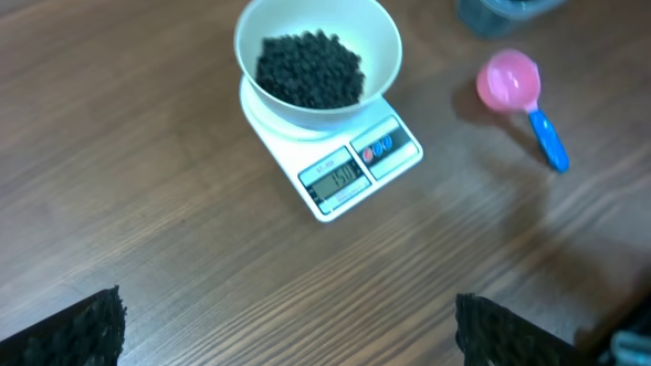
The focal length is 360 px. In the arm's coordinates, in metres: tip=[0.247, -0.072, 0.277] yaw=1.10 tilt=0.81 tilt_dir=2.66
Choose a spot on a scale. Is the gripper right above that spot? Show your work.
Scale: at (358, 167)
Where the gripper would land: (291, 314)
Offset right in the image ≈ 0.073 m
Offset up in the image ≈ 0.156 m
Image right, in the arm's axes = (cos(yaw), sin(yaw)) = (cos(1.10), sin(1.10)) = (0.454, 0.891)
Image up, in the arm's axes = (-sin(yaw), cos(yaw)) = (-0.891, 0.454)
Move = offset right · image right + offset up · image up = 0.073 · (0.454, 0.891) + 0.156 · (-0.891, 0.454) = (-0.106, 0.136) m
Target = tip + move = (0.247, -0.072) + (-0.106, 0.136) = (0.141, 0.064) m
Length of the move = √((-0.106)² + 0.136²) = 0.172 m
Lined up (within 0.02 m)? 0.172 ≥ 0.02, so no
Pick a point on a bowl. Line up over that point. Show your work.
Bowl: at (386, 62)
Where the gripper would land: (291, 314)
Offset right in the image ≈ 0.097 m
Offset up in the image ≈ 0.253 m
Image right, in the arm's axes = (cos(yaw), sin(yaw)) = (cos(1.10), sin(1.10)) = (0.454, 0.891)
Image up, in the arm's axes = (-sin(yaw), cos(yaw)) = (-0.891, 0.454)
Move = offset right · image right + offset up · image up = 0.097 · (0.454, 0.891) + 0.253 · (-0.891, 0.454) = (-0.181, 0.201) m
Target = tip + move = (0.247, -0.072) + (-0.181, 0.201) = (0.066, 0.129) m
Length of the move = √((-0.181)² + 0.201²) = 0.270 m
Lined up already (within 0.02 m)? 0.270 ≥ 0.02, so no
